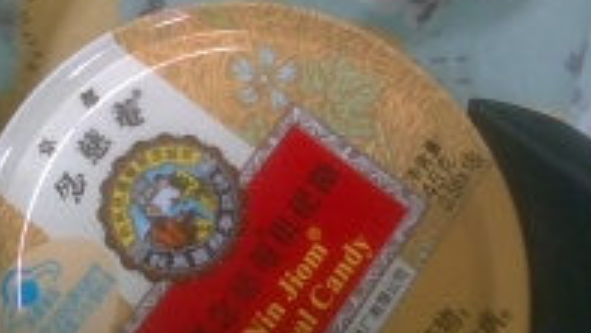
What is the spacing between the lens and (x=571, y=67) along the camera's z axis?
139mm

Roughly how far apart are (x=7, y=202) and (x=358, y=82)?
0.042 m

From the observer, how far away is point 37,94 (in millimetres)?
70

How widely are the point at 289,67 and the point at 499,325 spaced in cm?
3.7

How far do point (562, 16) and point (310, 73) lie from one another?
87mm

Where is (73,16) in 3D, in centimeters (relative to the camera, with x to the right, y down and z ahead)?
(-4.2, -2.8, 11.6)

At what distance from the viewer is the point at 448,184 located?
7.8 cm

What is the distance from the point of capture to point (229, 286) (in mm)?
72

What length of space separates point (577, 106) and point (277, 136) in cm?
7.9

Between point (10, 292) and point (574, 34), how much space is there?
0.121 m

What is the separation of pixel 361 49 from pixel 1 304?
4.9cm

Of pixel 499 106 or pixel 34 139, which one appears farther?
pixel 499 106

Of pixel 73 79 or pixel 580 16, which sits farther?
pixel 580 16

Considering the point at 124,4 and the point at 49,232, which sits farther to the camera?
the point at 124,4

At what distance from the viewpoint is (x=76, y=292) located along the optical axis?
0.068 m

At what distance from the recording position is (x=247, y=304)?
0.236 feet

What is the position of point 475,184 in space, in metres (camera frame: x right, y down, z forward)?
(0.020, 0.002, 0.080)

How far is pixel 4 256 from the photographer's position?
0.222 ft

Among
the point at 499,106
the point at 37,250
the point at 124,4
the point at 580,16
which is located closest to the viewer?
the point at 37,250

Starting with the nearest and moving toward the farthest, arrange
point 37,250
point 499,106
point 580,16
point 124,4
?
point 37,250 < point 499,106 < point 124,4 < point 580,16

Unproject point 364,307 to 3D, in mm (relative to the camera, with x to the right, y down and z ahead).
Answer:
(7, 15, 75)

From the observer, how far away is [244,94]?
0.240 ft

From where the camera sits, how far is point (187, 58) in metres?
0.072
